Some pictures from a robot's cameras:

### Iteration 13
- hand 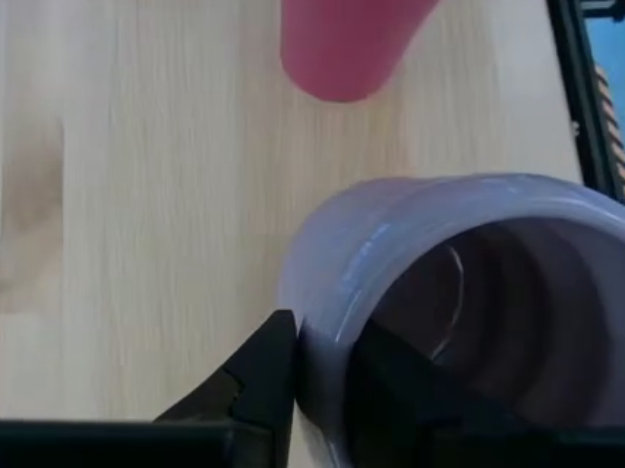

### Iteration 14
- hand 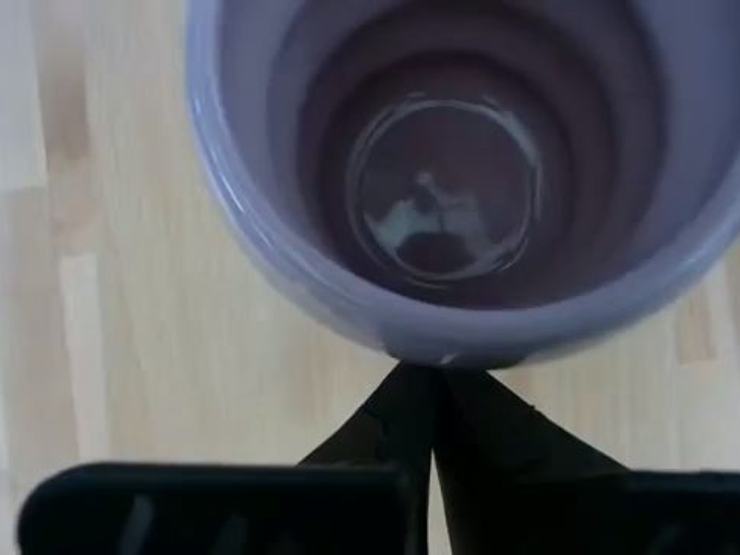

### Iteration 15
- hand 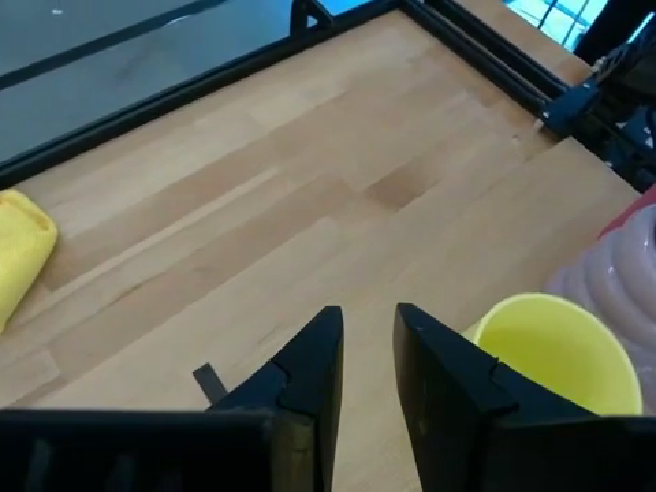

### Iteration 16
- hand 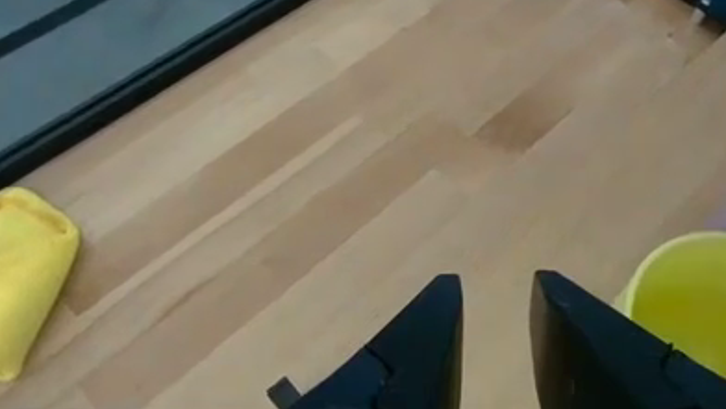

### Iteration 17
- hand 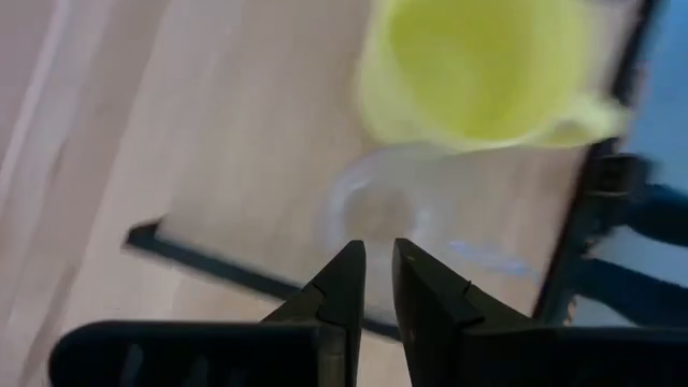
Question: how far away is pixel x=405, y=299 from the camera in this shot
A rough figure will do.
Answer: 9 cm.

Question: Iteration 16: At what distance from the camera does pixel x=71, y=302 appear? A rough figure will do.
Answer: 49 cm.

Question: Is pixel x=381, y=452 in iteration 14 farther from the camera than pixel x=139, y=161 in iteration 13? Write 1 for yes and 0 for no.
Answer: 0

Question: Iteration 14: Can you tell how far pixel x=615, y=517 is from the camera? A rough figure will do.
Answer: 3 cm.

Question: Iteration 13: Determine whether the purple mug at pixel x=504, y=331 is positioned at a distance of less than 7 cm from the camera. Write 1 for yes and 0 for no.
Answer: 0

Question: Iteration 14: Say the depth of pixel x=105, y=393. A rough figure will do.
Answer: 33 cm.

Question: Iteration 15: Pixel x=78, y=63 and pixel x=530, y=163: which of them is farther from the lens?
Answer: Pixel x=78, y=63.

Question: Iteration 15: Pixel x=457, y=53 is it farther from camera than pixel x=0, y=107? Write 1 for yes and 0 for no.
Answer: 0

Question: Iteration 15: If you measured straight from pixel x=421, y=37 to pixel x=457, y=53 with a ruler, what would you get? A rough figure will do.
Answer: 6 cm.

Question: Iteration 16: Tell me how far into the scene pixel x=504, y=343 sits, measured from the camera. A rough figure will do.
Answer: 30 cm.

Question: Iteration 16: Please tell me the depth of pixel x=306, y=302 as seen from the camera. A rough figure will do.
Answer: 48 cm.

